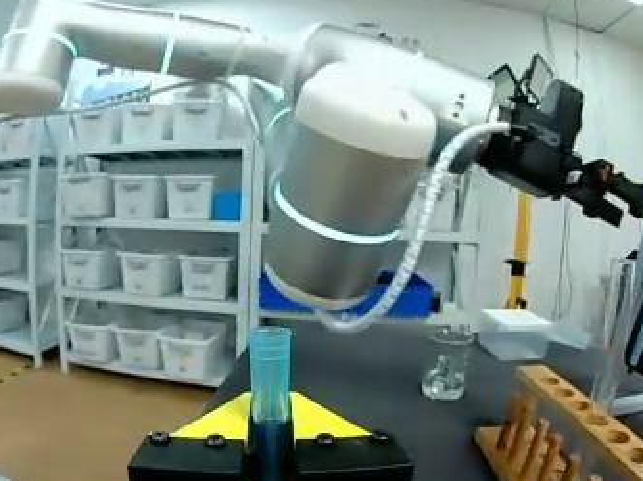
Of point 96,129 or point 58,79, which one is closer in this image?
point 58,79

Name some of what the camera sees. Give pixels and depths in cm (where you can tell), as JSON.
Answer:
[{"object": "slim teal tube", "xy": [267, 380], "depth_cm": 10.0}, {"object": "beaker", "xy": [448, 363]}]

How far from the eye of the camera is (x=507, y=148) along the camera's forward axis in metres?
0.317

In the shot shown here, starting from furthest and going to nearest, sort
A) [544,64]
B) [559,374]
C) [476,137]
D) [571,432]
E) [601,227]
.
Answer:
[601,227]
[544,64]
[559,374]
[571,432]
[476,137]

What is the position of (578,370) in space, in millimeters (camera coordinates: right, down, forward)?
(440, 212, 557)

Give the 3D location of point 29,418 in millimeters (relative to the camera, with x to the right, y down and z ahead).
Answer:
(-1353, 852, 1408)

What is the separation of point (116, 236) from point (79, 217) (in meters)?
0.508

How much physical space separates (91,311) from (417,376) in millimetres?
2322

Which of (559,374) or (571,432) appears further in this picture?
(559,374)

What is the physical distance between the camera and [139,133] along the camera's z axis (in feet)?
6.631

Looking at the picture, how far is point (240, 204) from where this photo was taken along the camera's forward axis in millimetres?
2007

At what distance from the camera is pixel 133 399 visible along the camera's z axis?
183.4 centimetres

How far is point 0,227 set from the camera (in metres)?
2.357

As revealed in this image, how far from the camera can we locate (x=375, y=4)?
7.956ft

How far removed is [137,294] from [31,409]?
2.842ft

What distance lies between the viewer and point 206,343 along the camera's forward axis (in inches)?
77.82

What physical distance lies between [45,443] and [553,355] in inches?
71.65

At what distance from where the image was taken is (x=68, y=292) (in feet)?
6.526
